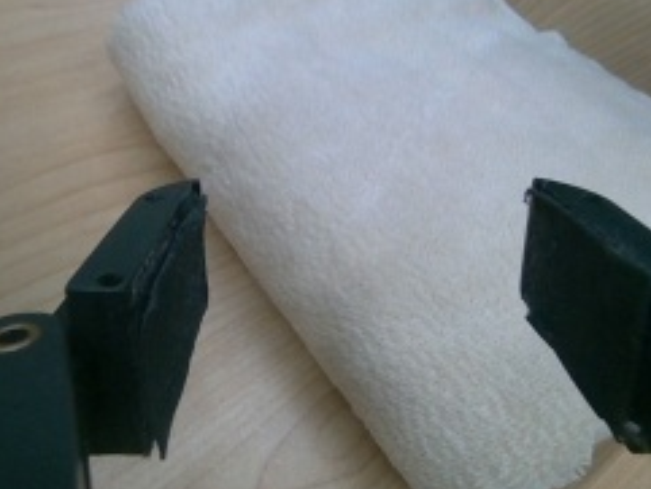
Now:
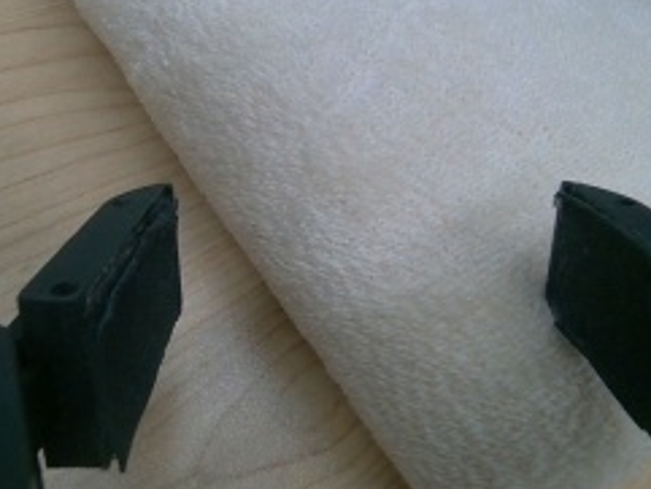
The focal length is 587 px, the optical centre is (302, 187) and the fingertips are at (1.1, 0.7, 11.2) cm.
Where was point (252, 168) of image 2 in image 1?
[294, 261]
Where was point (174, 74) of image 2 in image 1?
[234, 191]
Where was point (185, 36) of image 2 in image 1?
[241, 163]
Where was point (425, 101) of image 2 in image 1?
[418, 208]
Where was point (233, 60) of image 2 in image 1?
[278, 181]
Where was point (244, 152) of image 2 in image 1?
[288, 249]
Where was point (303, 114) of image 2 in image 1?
[330, 221]
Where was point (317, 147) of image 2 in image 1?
[340, 245]
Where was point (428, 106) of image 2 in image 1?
[420, 212]
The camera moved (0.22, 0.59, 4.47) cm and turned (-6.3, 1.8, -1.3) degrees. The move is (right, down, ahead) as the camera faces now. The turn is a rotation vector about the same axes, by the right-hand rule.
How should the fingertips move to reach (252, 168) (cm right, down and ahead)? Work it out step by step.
In image 1: (294, 261)
Lens distortion: small
Corrected for the turn = (294, 261) rotated by (6.3, -1.8, 1.3) degrees = (275, 196)
Shift in y = 196 - 168 = 28 px
Pixels from centre = 196 - 187 = 9 px
Depth = (focal length * move down - pixels from centre * move ahead) / shift = (587 * 0.59 - 9 * 4.47) / 28 = (346.33 - 40.23) / 28 = 306.1 / 28 = 10.9 cm
Right of the camera = (x - centre x) * depth / focal length = (252 - 302) * 10.9 / 587 = -0.9 cm
Down from the camera = (y - centre y) * depth / focal length = (168 - 187) * 10.9 / 587 = -0.4 cm
Offset = (right, down, depth) - fingertips = (-0.9, -0.4, 10.9) - (1.1, 0.7, 11.2) = (-2.0, -1.1, -0.3) cm
Is that point where the fingertips would close? maybe
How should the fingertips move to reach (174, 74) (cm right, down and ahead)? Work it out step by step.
In image 1: (234, 191)
Lens distortion: small
Corrected for the turn = (234, 191) rotated by (6.3, -1.8, 1.3) degrees = (215, 124)
Shift in y = 124 - 74 = 50 px
Pixels from centre = 124 - 187 = -63 px
Depth = (focal length * move down - pixels from centre * move ahead) / shift = (587 * 0.59 - (-63) * 4.47) / 50 = (346.33 - (-281.61)) / 50 = 627.94 / 50 = 12.6 cm
Right of the camera = (x - centre x) * depth / focal length = (174 - 302) * 12.6 / 587 = -2.7 cm
Down from the camera = (y - centre y) * depth / focal length = (74 - 187) * 12.6 / 587 = -2.4 cm
Offset = (right, down, depth) - fingertips = (-2.7, -2.4, 12.6) - (1.1, 0.7, 11.2) = (-3.8, -3.1, 1.4) cm
Is that point where the fingertips would close? no
